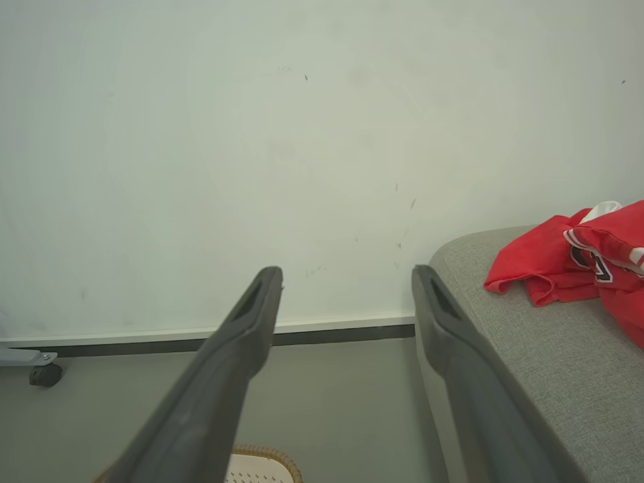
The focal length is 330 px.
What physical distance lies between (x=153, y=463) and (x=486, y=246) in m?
0.489

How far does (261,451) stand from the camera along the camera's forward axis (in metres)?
0.430

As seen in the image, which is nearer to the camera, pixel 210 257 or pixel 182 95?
pixel 182 95

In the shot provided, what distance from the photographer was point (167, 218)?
71.6cm

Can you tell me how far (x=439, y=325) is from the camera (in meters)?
0.077

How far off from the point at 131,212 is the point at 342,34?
0.541 metres

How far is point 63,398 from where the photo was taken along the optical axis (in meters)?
0.782

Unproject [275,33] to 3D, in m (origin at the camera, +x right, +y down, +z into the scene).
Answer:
(-0.076, -0.340, 0.561)

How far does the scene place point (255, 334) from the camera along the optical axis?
8.5 cm

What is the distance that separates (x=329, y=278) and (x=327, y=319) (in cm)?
11.7

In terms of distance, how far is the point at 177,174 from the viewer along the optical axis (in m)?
0.677

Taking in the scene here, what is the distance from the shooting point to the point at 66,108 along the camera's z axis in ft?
2.133

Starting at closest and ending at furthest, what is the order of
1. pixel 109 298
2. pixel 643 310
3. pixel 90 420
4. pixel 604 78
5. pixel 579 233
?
pixel 643 310
pixel 579 233
pixel 604 78
pixel 90 420
pixel 109 298

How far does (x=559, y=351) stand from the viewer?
0.869 ft

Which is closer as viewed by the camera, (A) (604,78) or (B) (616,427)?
(B) (616,427)

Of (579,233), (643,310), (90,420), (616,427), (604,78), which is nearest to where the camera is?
(616,427)

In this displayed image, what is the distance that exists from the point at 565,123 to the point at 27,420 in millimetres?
1276

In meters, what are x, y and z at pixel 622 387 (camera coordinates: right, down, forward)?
(0.234, 0.113, 0.216)

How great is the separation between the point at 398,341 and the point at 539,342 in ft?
1.693

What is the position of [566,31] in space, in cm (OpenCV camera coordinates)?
(39.9, -34.8, 50.3)

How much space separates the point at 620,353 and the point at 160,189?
760mm

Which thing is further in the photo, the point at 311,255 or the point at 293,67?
the point at 311,255

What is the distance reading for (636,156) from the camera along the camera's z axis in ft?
1.827
